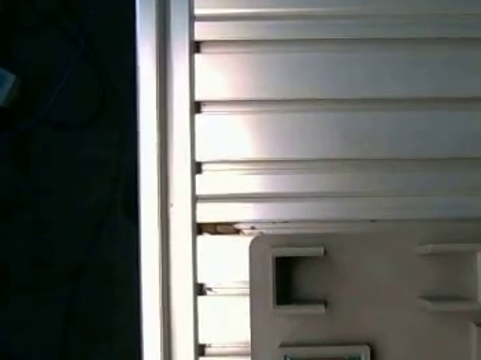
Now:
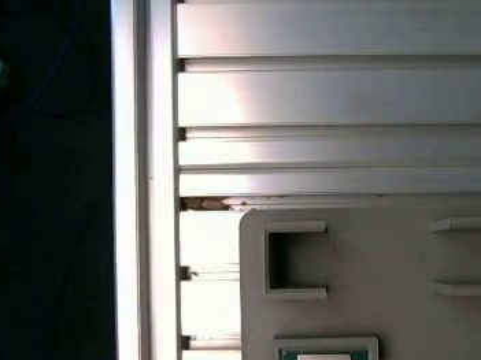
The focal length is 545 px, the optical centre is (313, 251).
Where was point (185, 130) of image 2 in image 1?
[201, 164]
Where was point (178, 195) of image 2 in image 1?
[195, 221]
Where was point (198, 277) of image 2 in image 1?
[212, 292]
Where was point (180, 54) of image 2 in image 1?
[197, 97]
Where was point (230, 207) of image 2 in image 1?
[241, 231]
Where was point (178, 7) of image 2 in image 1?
[195, 56]
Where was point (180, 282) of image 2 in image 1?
[197, 297]
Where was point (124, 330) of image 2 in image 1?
[148, 339]
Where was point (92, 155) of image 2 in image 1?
[101, 164]
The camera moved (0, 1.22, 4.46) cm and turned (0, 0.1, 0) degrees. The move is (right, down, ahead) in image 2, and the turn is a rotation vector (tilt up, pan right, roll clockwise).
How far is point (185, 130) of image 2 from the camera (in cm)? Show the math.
Same point in image 1: (201, 164)
Lens distortion: small
With the camera's turn undone = (201, 164) rotated by (0, -0.1, 0) degrees = (200, 164)
Parallax in y = 164 - 130 = 34 px
Pixels from centre = 164 - 251 = -87 px
Depth = (focal length * move down - pixels from centre * move ahead) / parallax = (545 * 1.22 - (-87) * 4.46) / 34 = (664.9 - (-388.02)) / 34 = 1052.92 / 34 = 31.0 cm
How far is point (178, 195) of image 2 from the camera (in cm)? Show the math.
Same point in image 1: (195, 221)
Lens distortion: small
With the camera's turn undone = (195, 221) rotated by (0, -0.1, 0) degrees = (194, 221)
Parallax in y = 221 - 195 = 26 px
Pixels from centre = 221 - 251 = -30 px
Depth = (focal length * move down - pixels from centre * move ahead) / parallax = (545 * 1.22 - (-30) * 4.46) / 26 = (664.9 - (-133.8)) / 26 = 798.7 / 26 = 30.7 cm
